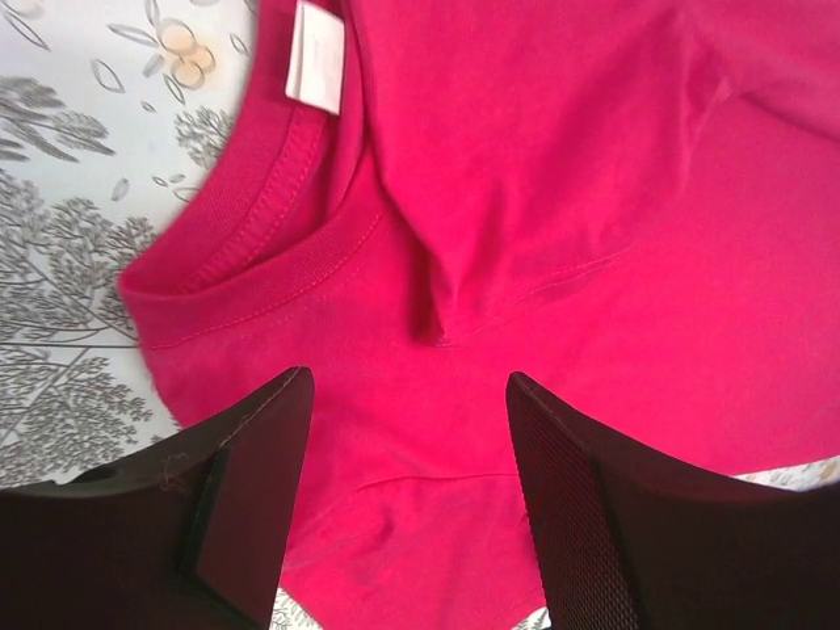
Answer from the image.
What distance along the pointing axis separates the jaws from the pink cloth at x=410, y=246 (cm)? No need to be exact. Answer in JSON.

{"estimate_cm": 7}

